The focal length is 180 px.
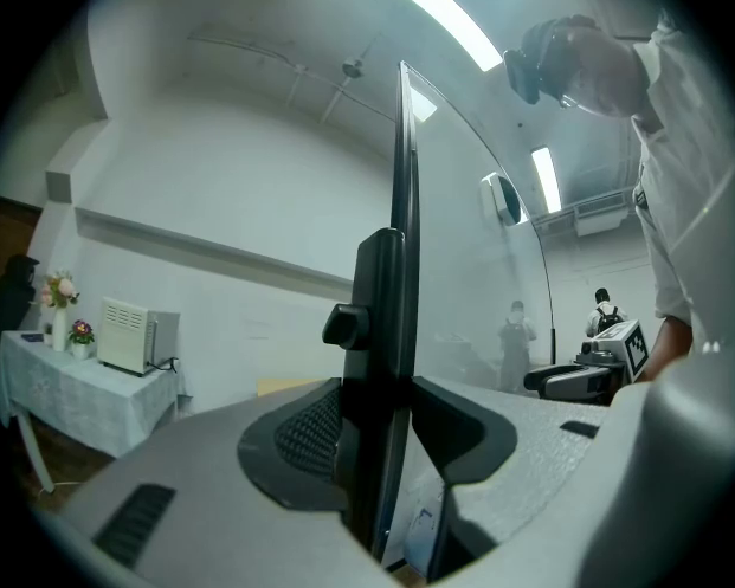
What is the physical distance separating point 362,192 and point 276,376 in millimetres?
1747

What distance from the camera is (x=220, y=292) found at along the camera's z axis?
0.975 meters

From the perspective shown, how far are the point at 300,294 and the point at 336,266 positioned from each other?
1.137 feet

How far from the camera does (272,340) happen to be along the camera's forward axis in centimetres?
111.5

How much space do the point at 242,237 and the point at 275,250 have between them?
0.236 meters

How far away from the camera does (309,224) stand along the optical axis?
50.70 inches

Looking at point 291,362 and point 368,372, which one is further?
point 291,362

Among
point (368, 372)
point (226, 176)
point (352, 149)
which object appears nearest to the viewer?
point (368, 372)

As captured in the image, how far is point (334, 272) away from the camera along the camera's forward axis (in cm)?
135.6

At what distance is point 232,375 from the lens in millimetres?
944

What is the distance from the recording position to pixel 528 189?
196.6 cm

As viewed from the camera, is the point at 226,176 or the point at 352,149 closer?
the point at 226,176

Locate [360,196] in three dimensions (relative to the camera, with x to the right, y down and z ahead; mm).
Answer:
(-75, -934, 1592)

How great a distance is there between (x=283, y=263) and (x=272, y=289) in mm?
193

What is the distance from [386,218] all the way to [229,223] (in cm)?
138.7

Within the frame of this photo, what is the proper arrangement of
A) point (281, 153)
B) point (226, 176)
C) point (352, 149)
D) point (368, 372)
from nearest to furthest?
1. point (368, 372)
2. point (226, 176)
3. point (281, 153)
4. point (352, 149)

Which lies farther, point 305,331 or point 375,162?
point 375,162

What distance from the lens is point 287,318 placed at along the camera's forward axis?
1180mm

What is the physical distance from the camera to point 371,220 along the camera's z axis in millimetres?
1627

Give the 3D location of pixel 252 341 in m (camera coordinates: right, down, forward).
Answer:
(-0.747, 0.309, 1.047)

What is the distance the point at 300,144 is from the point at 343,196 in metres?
0.654

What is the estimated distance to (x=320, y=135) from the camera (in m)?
1.414

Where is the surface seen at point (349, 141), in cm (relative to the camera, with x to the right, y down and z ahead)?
(-21.7, -168.6, 161.3)
